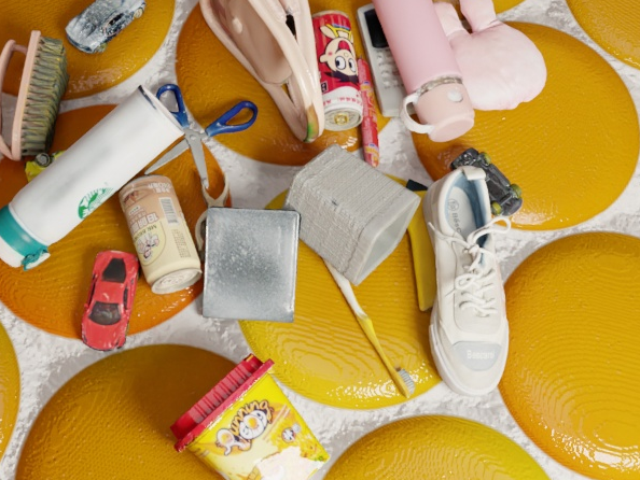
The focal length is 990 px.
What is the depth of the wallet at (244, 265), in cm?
102.4
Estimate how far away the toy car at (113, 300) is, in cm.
101.8
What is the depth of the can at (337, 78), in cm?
113.7
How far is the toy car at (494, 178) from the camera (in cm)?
110.6
